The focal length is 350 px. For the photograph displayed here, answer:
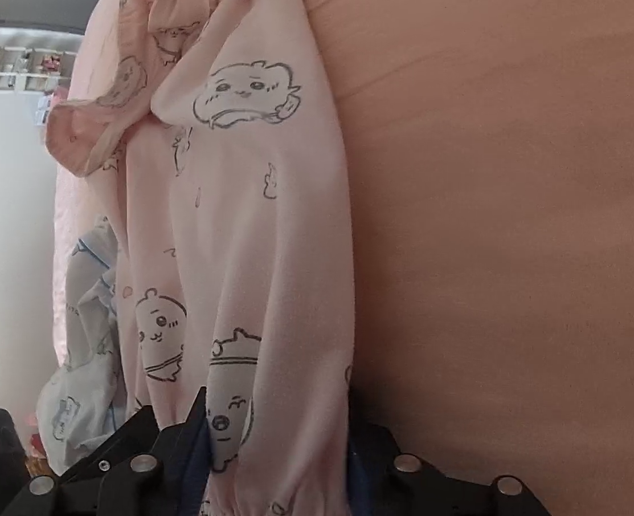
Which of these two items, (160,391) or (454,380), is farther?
(160,391)

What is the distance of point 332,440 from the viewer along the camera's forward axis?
3.31 inches

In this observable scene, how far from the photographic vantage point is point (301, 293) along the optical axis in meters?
0.090

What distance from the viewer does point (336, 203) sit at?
0.094m

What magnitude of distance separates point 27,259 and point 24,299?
229 millimetres

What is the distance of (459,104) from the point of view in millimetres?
82

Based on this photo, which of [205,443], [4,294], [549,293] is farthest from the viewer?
[4,294]

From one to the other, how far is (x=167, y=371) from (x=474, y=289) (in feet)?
0.398

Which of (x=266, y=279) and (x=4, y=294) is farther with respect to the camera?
(x=4, y=294)

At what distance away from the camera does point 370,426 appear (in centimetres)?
8.9

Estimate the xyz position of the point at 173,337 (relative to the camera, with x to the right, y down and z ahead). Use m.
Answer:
(-0.060, 0.032, 0.138)

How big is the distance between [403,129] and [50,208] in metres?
2.200

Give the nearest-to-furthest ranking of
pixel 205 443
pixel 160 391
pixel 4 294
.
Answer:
pixel 205 443 → pixel 160 391 → pixel 4 294

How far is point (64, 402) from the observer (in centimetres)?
20.6

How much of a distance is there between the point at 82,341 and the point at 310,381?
0.202m

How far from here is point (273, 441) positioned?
86 mm

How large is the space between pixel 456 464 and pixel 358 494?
0.096 feet

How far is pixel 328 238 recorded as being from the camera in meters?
0.093

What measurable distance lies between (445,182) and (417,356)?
4.6 centimetres

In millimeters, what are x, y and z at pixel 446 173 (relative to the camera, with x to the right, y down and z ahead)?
(33, -22, 86)

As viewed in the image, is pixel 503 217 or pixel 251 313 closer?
pixel 503 217

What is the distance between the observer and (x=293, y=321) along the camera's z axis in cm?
8.9

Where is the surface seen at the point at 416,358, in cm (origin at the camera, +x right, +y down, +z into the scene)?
(2.7, 2.6, 9.0)
